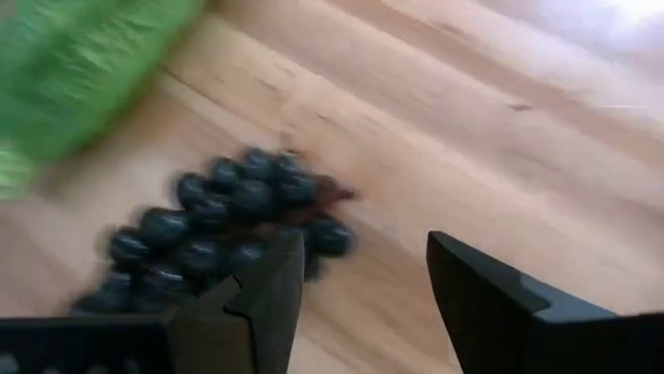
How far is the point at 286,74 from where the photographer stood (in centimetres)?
19.8

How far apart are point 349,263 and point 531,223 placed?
0.10 m

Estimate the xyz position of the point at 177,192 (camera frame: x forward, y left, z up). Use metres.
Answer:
(0.164, 0.079, -0.003)

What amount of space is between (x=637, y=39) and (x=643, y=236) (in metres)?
0.11

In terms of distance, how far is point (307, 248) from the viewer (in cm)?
16.0

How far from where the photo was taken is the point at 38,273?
185mm

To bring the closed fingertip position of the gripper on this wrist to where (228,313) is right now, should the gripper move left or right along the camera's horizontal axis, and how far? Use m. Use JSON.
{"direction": "left", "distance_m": 0.029}

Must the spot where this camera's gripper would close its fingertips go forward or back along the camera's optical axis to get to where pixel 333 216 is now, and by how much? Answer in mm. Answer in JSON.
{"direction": "forward", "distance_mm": 70}

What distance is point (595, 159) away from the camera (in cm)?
17.6

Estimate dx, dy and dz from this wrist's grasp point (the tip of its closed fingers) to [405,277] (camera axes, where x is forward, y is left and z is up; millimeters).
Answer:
(62, -23, -28)

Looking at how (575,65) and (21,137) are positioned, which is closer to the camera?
(21,137)

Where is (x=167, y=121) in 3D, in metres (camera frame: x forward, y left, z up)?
(0.198, 0.101, 0.039)

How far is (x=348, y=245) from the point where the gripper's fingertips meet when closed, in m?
0.06

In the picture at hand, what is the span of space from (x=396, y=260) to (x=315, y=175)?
2.46 inches

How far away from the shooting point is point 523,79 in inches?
7.39

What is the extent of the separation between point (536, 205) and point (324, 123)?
0.398ft

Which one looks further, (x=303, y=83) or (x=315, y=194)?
(x=303, y=83)

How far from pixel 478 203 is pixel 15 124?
234 mm

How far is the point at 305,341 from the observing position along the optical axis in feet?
0.55

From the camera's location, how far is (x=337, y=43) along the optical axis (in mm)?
200

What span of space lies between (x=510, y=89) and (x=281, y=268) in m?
0.17

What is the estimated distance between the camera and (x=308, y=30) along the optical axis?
20.3 centimetres

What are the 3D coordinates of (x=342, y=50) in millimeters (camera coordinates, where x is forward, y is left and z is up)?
(199, -3, 81)

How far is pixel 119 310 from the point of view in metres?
0.14

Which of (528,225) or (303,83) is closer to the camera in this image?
(528,225)
